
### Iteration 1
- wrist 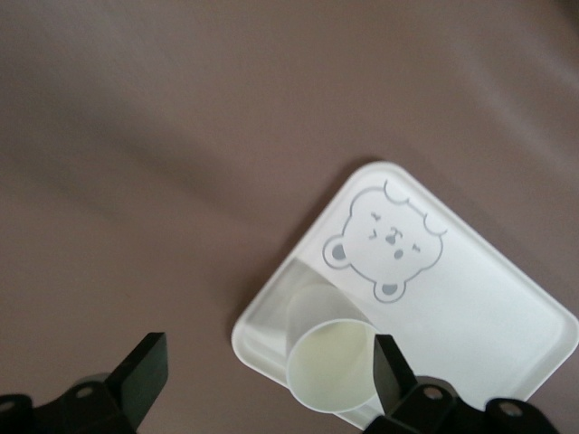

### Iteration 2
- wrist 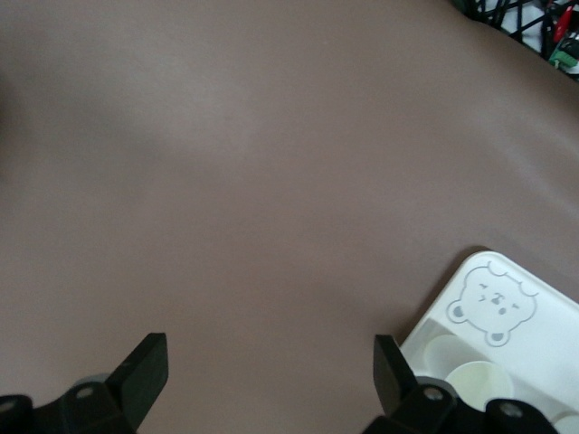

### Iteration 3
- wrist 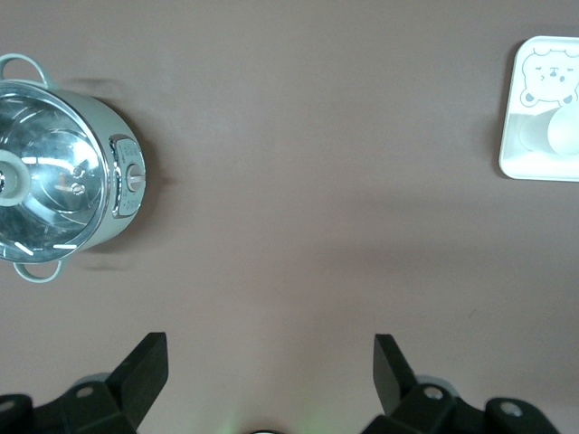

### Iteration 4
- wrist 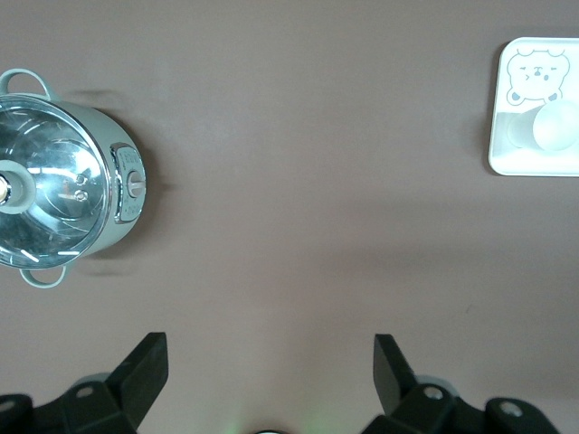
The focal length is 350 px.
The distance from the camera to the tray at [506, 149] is 596 millimetres.
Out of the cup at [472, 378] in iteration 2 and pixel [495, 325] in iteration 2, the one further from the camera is pixel [495, 325] in iteration 2.
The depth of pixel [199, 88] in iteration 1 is 269 millimetres.
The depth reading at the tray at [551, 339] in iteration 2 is 446 millimetres.
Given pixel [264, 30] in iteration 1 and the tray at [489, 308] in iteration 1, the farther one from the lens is the tray at [489, 308] in iteration 1.
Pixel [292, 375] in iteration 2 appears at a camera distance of 463 millimetres.
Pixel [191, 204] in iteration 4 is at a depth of 621 millimetres.
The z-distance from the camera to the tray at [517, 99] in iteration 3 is 564 millimetres.
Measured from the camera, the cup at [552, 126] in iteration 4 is 509 millimetres away.
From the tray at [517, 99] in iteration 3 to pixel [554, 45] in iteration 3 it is 93 millimetres.
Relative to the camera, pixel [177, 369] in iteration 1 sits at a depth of 323 millimetres.
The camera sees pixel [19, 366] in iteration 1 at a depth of 303 millimetres.
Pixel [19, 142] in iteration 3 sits 523 millimetres from the camera.
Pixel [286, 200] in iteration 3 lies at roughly 603 millimetres from the camera.
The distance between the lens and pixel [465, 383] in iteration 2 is 368 millimetres.
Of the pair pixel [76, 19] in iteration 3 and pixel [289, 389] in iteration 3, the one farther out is pixel [289, 389] in iteration 3.
